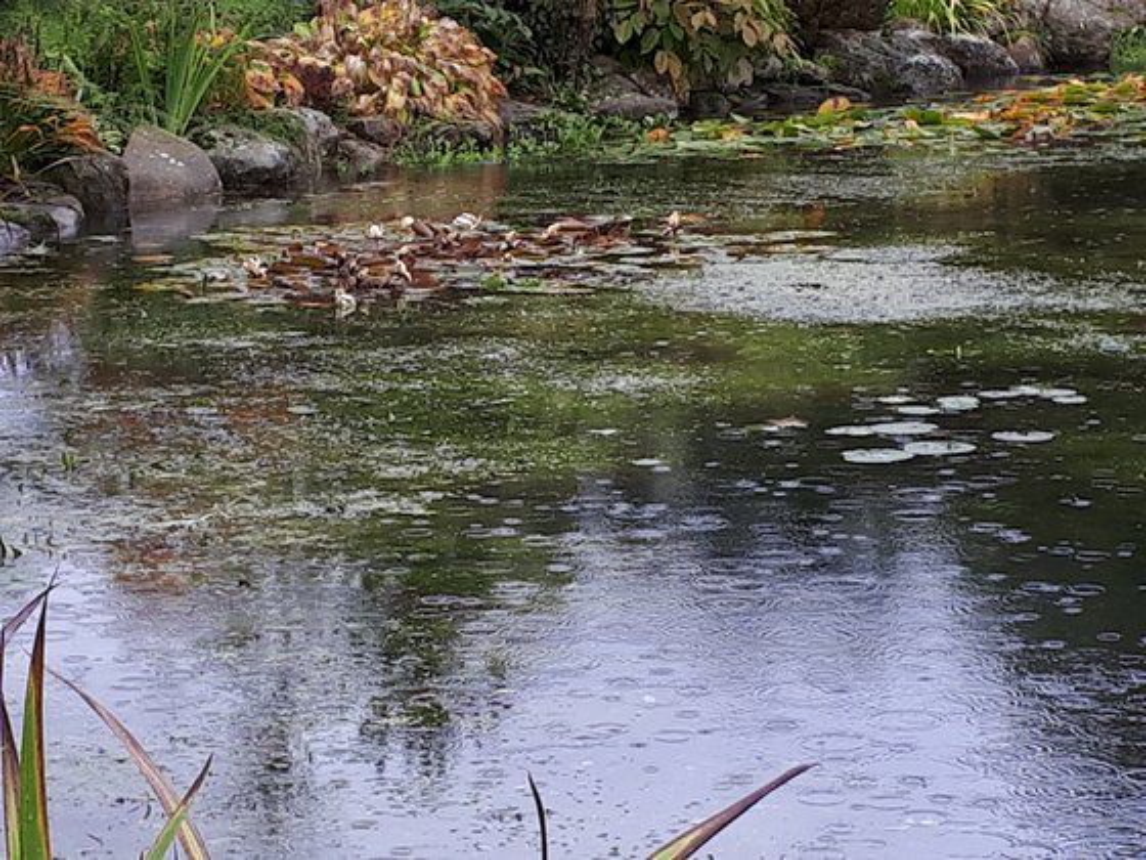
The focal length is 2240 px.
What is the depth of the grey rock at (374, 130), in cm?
1418.8
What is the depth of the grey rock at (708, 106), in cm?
1760.9
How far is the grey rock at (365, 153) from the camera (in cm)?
1353.9
